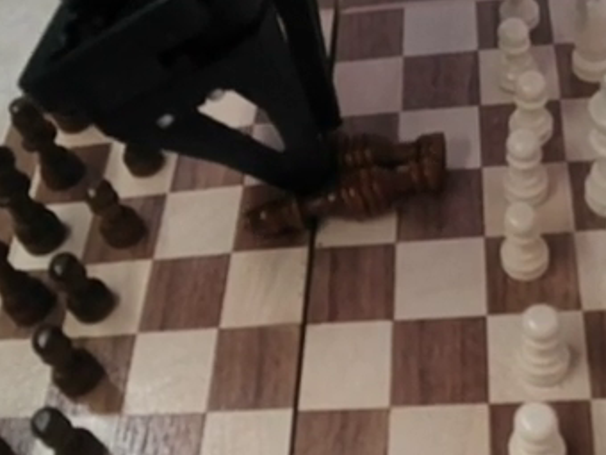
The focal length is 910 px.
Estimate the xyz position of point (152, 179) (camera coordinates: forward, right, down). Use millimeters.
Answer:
(351, -58, -19)

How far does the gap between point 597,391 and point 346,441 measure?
0.248 ft

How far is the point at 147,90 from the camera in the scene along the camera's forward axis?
10.07 inches

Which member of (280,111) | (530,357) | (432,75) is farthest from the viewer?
(432,75)

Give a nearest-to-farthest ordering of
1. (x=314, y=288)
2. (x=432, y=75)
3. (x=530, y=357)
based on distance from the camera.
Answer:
1. (x=530, y=357)
2. (x=314, y=288)
3. (x=432, y=75)

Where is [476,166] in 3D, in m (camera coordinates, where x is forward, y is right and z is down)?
(0.316, 0.061, -0.022)

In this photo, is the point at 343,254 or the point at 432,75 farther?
the point at 432,75

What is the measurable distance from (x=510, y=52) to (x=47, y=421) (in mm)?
202

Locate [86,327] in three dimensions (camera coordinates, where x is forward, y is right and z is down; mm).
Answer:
(314, -76, 35)

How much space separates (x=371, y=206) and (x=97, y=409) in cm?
11.3

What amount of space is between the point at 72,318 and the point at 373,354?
4.37 inches

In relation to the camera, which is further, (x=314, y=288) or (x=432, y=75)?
(x=432, y=75)

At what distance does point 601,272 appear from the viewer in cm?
27.9

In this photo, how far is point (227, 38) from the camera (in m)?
0.26

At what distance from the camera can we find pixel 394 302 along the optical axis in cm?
29.0

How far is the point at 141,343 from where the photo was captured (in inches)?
11.97

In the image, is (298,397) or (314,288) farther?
(314,288)

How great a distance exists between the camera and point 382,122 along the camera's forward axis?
0.34 metres

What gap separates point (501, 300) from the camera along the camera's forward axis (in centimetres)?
28.1

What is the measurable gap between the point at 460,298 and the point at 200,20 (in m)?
0.12

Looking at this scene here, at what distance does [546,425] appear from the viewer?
0.22 metres

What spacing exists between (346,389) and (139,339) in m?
0.08

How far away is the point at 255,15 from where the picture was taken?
0.836 ft
